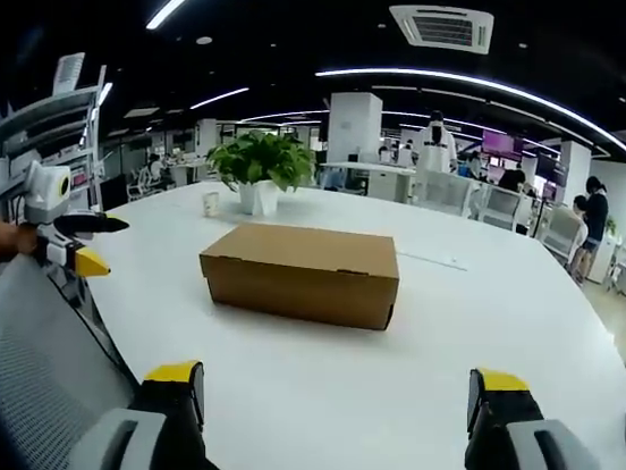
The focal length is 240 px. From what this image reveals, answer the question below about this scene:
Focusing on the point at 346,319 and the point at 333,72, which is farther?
the point at 333,72

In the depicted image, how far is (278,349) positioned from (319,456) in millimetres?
156

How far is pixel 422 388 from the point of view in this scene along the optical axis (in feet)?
0.709

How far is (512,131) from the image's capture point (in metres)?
4.380

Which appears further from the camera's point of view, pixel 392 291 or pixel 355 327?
pixel 355 327

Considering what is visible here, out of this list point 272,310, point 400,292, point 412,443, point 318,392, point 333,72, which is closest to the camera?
point 412,443

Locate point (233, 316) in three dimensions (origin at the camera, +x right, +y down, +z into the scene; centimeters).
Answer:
(-12.8, 12.4, 34.7)

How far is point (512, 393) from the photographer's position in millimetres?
55

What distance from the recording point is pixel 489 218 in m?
2.183

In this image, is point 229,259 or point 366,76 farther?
point 366,76

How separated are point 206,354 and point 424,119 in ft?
22.809

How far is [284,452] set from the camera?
0.154 metres

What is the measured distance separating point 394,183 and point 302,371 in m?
3.222

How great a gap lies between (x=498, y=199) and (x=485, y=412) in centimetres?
283.0

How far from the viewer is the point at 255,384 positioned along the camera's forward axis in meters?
0.232

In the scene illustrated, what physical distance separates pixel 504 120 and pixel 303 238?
7092 millimetres

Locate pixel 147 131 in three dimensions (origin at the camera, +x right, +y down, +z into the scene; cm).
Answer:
(-462.3, -297.3, 504.7)

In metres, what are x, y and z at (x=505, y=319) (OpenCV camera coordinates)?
(0.348, 0.147, 0.312)

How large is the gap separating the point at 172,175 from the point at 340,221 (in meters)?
5.531

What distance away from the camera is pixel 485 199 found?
83.65 inches

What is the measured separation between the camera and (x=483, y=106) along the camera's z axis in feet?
13.415

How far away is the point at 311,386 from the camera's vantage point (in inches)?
9.14

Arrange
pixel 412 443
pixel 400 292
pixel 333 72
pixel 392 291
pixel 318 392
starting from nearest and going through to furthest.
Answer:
1. pixel 412 443
2. pixel 318 392
3. pixel 392 291
4. pixel 400 292
5. pixel 333 72
